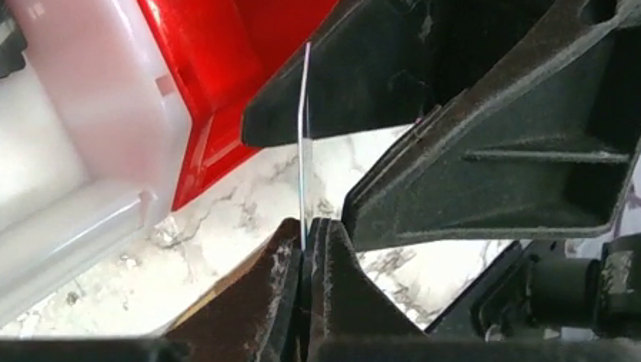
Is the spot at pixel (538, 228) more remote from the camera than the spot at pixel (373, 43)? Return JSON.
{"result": false}
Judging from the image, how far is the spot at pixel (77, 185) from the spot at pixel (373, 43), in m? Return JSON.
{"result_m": 0.158}
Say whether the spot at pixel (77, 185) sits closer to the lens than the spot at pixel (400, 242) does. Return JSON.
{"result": false}
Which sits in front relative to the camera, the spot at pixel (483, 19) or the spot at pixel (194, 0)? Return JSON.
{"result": "spot at pixel (483, 19)"}
